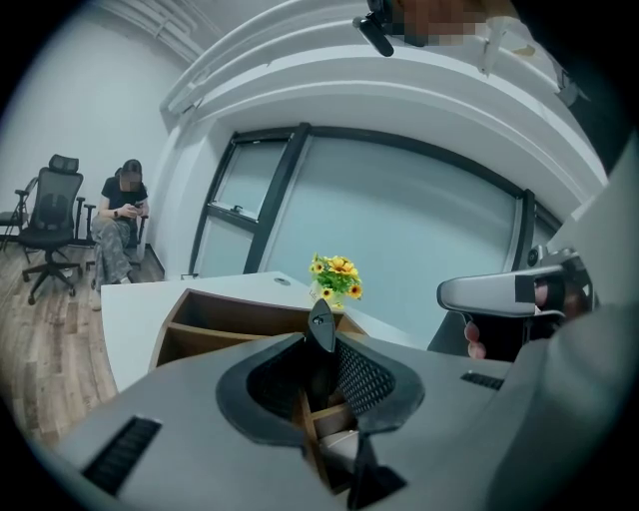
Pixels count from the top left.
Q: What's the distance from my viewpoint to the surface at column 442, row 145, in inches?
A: 25.0 in
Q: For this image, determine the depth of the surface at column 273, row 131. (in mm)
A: 1083 mm
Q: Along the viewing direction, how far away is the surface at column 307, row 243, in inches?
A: 40.5 in
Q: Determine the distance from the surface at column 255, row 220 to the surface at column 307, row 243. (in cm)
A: 47.5 cm
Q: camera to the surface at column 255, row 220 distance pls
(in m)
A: 1.122 m
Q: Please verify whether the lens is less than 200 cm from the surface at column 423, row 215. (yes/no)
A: yes
